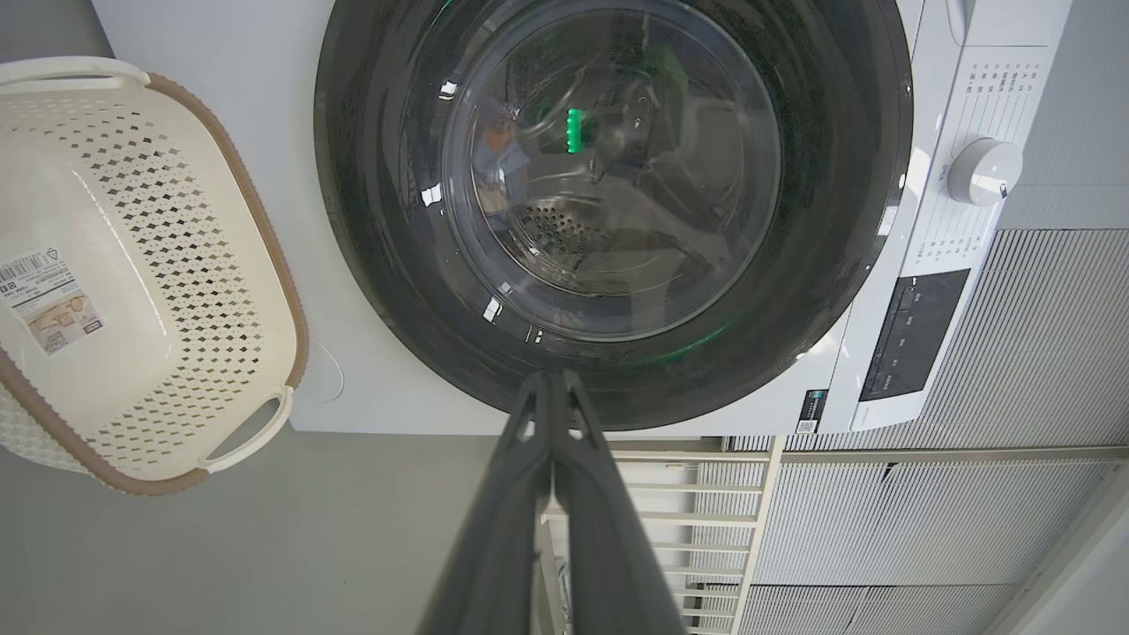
Question: Set the gripper width for the control knob: how wide is it? In millimetres, please. Roughly is fine.
Answer: 53

Question: How far off is the control knob from whoever took this picture? In millimetres, please. Roughly is fine.
Answer: 328

